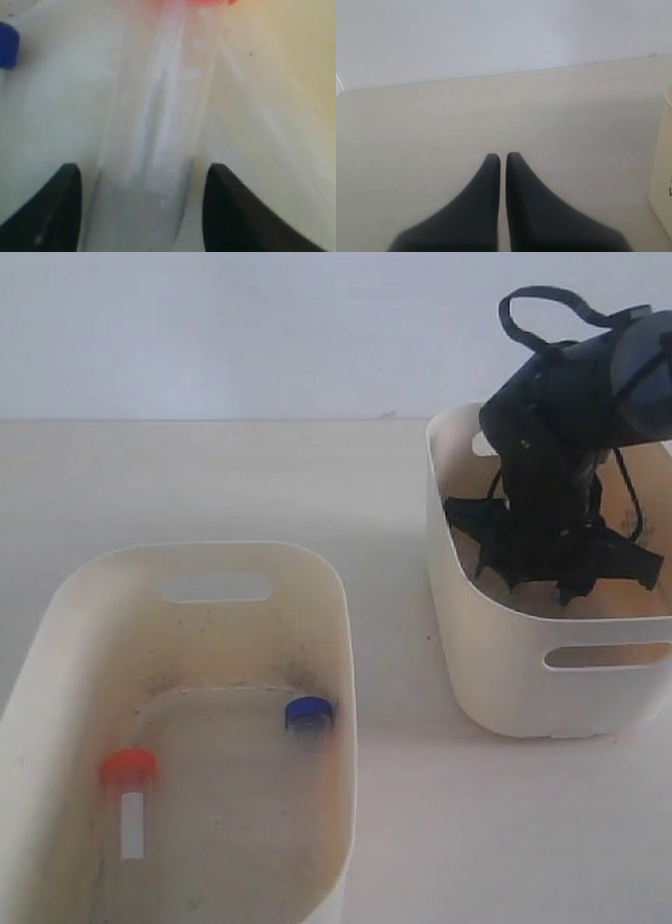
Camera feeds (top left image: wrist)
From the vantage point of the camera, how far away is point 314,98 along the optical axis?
0.13m

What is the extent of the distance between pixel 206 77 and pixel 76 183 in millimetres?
54

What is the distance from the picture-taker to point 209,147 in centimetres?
13.6

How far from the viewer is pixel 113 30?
5.00 inches

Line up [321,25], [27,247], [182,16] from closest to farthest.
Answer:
[27,247] → [321,25] → [182,16]

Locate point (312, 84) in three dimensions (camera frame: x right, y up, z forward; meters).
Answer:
(0.044, 0.013, 0.125)

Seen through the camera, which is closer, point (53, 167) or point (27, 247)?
point (27, 247)

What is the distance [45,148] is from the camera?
12.8 centimetres

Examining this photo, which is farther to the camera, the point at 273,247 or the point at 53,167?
the point at 53,167

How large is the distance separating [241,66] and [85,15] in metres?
0.06

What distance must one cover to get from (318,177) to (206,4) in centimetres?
6.9

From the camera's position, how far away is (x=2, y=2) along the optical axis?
124 millimetres

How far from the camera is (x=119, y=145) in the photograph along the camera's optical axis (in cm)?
12.8

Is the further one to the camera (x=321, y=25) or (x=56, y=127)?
(x=56, y=127)

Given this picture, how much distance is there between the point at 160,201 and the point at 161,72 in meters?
0.04

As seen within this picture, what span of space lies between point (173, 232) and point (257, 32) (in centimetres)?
7.1

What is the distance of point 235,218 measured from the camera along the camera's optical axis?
9.4 centimetres

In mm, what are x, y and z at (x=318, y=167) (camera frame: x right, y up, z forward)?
(50, -14, 140)

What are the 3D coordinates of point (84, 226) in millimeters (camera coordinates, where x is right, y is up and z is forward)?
(-27, -32, 130)

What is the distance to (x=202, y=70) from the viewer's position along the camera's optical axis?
13.0 cm

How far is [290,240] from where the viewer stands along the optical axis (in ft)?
0.27

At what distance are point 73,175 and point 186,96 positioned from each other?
45mm

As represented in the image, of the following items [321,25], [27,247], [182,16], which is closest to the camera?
[27,247]
